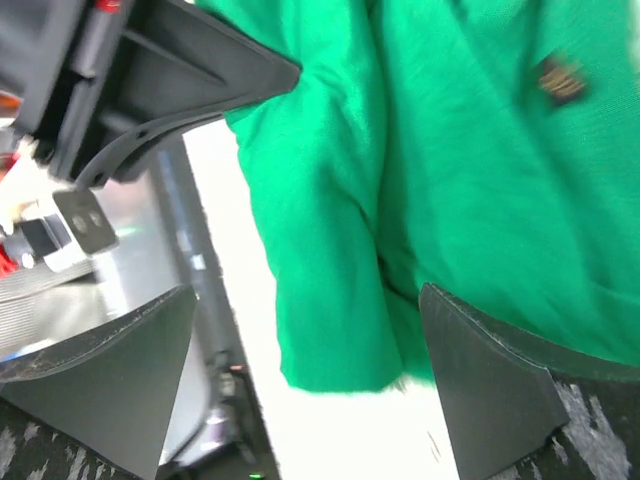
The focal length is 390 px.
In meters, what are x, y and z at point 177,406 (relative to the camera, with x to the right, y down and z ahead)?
(-0.227, 0.265, 0.623)

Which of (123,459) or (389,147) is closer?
(123,459)

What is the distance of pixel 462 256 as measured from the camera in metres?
0.172

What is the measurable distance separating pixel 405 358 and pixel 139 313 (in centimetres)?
14.1

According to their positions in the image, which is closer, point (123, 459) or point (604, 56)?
point (123, 459)

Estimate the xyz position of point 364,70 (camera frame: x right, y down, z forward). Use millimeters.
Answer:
(18, -69, 160)

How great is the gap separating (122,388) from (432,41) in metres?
0.160

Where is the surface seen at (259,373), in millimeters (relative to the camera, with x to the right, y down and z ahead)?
(-56, 124, 363)

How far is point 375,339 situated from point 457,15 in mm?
134

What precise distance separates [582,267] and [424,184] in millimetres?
71

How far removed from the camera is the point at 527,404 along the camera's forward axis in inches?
2.85

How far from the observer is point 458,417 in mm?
110

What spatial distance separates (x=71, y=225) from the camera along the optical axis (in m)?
0.217

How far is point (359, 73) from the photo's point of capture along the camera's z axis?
0.160m

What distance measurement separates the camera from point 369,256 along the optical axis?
0.175 m

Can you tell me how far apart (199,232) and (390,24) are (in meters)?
0.291

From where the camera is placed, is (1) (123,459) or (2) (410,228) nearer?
(1) (123,459)

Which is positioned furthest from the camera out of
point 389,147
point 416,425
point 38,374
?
point 416,425

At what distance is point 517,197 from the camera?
0.487 ft

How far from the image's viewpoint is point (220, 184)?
0.339 metres

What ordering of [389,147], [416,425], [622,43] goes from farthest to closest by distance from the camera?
1. [416,425]
2. [389,147]
3. [622,43]

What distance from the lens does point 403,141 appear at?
0.179 m

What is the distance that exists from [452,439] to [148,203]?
0.483m
